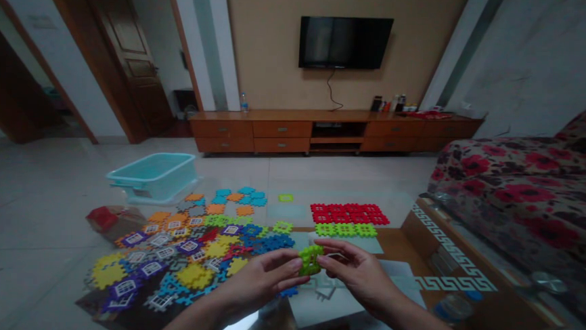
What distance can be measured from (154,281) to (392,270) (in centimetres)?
75.2

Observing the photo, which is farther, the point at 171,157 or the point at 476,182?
the point at 476,182

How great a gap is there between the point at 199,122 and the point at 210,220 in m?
1.442

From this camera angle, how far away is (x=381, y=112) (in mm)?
2287

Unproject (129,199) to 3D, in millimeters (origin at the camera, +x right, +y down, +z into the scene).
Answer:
(-536, 151, 661)

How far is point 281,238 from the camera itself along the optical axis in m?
0.524

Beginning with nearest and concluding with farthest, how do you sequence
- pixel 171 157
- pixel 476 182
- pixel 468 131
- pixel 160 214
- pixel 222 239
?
pixel 222 239
pixel 160 214
pixel 171 157
pixel 476 182
pixel 468 131

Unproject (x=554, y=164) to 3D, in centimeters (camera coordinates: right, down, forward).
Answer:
(120.7, -0.2, 100.4)

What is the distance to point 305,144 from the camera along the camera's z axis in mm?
1981

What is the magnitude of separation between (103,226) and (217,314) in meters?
1.142

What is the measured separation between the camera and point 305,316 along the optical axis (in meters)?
0.510

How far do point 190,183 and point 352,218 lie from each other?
60.4cm

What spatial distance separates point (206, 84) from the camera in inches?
77.10

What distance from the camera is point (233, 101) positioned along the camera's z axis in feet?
6.728

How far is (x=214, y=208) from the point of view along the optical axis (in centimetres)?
64.5

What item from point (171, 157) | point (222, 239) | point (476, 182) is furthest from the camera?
point (476, 182)

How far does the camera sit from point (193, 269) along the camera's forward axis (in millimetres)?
434

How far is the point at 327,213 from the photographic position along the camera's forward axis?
632 mm

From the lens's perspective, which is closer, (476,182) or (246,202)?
(246,202)

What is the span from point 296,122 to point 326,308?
1.669 meters

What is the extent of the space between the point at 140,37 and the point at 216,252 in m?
3.206

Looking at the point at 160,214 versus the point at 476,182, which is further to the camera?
the point at 476,182

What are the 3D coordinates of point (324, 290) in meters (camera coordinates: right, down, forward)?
(0.091, 0.475, 0.564)
